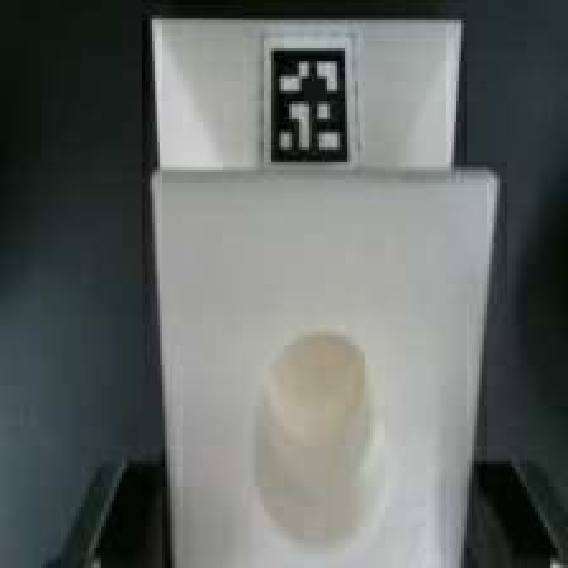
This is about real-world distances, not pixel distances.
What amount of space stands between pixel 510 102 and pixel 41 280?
0.511ft

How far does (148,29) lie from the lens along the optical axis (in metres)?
0.122

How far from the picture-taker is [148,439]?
0.475 feet

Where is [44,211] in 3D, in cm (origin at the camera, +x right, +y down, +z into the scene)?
(-7.9, -1.2, 13.1)

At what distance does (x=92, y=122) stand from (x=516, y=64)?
132mm

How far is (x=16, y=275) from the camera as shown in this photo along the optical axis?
13.4 cm

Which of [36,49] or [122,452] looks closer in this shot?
[36,49]

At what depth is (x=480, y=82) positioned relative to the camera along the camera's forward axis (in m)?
0.125

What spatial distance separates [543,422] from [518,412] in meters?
0.010

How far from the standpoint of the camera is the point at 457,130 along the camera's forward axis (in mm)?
127

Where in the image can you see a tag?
[308,97]

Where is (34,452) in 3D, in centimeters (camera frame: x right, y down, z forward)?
(-9.2, 3.5, 14.5)

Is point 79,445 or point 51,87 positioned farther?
point 79,445

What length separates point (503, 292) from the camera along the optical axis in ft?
0.448

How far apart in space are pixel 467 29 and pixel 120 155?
0.110m

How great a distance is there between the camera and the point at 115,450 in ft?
0.476

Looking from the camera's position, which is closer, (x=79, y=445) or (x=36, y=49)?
(x=36, y=49)

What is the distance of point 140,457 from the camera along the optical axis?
146 mm
